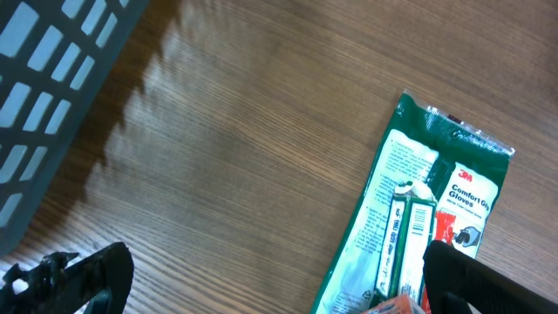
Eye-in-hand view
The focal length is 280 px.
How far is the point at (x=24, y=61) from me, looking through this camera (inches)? 6.6 in
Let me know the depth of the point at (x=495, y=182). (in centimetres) 28.2 cm
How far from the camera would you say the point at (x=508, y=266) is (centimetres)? 28.6 cm
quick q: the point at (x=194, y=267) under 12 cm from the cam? No
